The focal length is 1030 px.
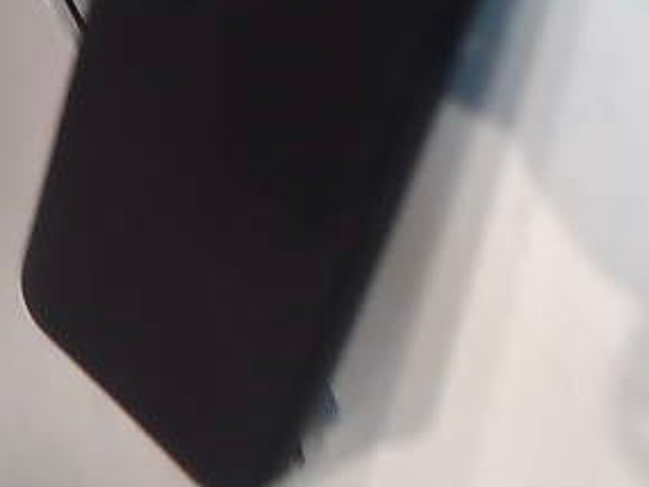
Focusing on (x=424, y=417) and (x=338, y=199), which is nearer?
(x=338, y=199)

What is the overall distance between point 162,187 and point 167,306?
0.024 metres

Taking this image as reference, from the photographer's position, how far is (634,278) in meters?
0.164

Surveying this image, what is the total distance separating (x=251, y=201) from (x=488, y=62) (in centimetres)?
4.9

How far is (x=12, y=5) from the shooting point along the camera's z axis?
0.244 metres

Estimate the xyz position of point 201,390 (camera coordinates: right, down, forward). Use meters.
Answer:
(-0.024, 0.029, 0.205)

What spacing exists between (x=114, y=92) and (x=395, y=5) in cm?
6.9

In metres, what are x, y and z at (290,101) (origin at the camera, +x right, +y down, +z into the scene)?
(-0.006, -0.025, 0.182)

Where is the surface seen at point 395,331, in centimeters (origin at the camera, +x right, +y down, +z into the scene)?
(1.3, 1.6, 20.0)

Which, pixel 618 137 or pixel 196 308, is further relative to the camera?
pixel 196 308

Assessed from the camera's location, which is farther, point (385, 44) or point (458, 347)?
point (458, 347)

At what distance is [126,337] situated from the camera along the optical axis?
0.217 meters

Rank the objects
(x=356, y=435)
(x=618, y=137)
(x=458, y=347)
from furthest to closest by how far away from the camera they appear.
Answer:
(x=356, y=435) > (x=458, y=347) > (x=618, y=137)

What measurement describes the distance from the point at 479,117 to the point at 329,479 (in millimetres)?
86

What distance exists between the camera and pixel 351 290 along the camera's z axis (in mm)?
186

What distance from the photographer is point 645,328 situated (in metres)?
0.164

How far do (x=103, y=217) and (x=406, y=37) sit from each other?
83mm

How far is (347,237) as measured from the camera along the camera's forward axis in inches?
7.03

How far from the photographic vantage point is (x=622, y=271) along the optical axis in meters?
0.164

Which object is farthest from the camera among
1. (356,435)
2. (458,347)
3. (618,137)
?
(356,435)

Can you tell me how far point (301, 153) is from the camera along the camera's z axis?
0.182 metres

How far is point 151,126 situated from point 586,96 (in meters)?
0.085

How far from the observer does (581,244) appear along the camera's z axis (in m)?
0.169
